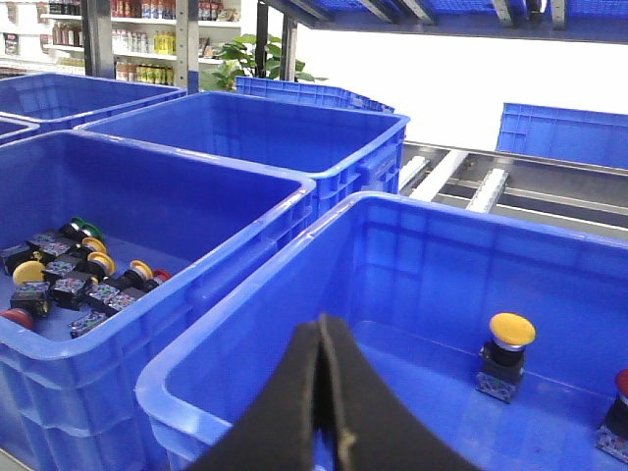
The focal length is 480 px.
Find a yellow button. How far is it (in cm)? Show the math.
Location: (513, 329)
Endpoints: (491, 329), (534, 329)
Span in the image = 534 − 491 = 43 px
Real span ≈ 3.8 cm
Depth = focal length × real span ÷ span in the image = 480 × 3.8 ÷ 43 = 42.4 cm
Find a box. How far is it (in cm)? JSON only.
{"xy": [417, 275], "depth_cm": 50.5}
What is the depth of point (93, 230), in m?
0.695
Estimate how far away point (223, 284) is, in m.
0.394
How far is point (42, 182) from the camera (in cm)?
69.2
